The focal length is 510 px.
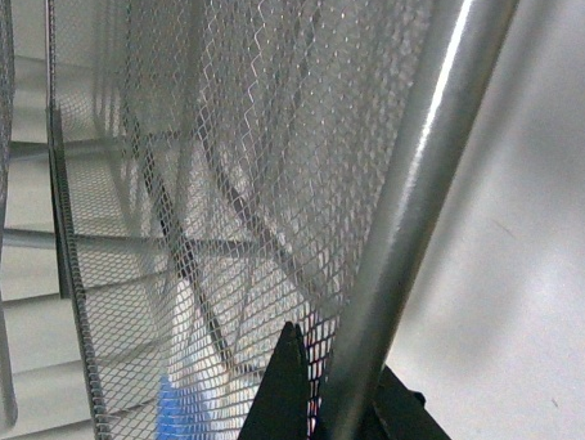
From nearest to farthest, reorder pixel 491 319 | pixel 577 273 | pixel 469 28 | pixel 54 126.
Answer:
pixel 469 28 → pixel 577 273 → pixel 491 319 → pixel 54 126

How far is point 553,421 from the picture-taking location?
15.9 centimetres

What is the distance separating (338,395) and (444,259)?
4.97 inches

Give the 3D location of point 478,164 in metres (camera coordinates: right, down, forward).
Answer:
(0.062, -0.019, 0.176)

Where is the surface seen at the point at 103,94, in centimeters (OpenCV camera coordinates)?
(-13.4, -8.9, 35.4)

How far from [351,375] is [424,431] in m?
0.012

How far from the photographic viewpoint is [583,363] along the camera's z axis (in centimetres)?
15.0

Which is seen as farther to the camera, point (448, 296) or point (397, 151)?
point (448, 296)

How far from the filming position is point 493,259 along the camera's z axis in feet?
0.571

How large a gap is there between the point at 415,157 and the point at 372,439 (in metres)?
0.041

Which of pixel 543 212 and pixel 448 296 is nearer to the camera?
pixel 543 212

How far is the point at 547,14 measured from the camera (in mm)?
151

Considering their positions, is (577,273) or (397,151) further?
(577,273)

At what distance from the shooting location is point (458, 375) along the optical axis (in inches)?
7.52

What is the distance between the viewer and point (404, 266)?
68 mm

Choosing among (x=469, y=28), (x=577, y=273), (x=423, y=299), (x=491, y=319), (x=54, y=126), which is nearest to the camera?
(x=469, y=28)

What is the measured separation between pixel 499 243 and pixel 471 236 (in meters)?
0.011

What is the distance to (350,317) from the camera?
0.073 metres

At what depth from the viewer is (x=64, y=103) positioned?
0.375m

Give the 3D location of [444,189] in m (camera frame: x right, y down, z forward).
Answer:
(0.019, -0.004, 0.065)

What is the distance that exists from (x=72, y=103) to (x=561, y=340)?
1.152ft

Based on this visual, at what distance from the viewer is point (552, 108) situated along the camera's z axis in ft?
0.500

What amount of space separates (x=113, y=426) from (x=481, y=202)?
0.152 metres
